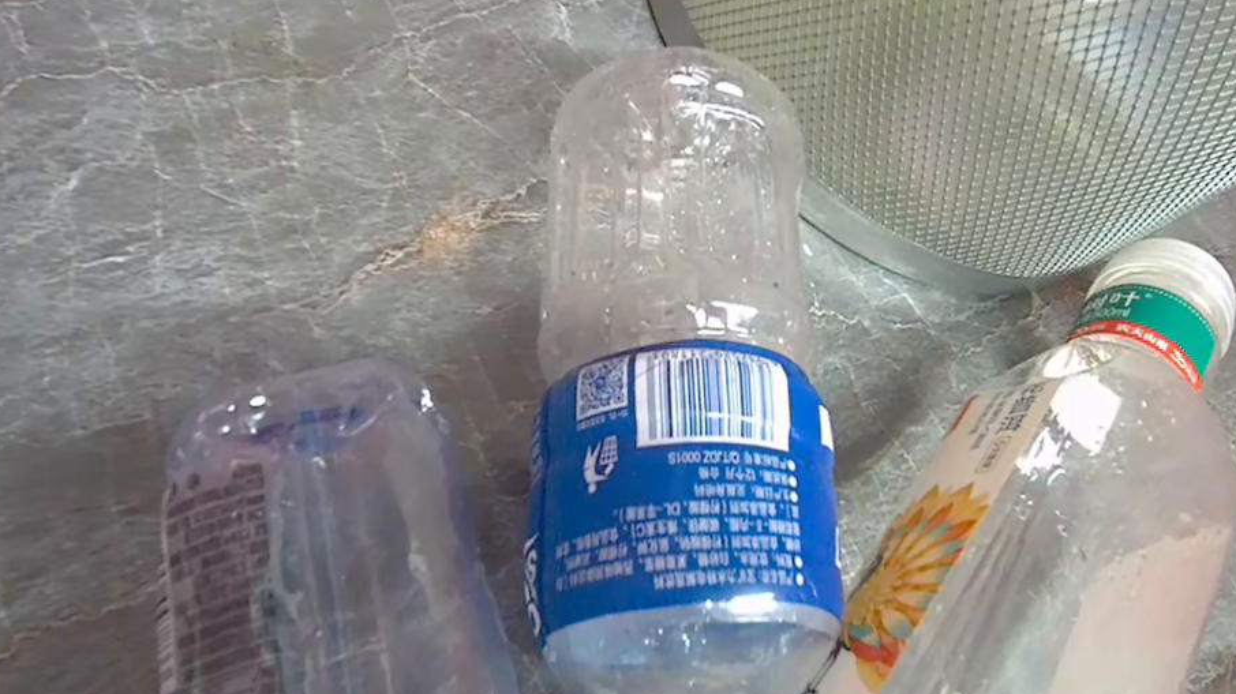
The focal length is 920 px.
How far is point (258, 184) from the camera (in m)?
0.218
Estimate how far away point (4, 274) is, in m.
0.189
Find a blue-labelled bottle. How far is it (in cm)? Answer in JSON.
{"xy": [680, 562], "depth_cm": 15.9}
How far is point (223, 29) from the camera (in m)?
0.231
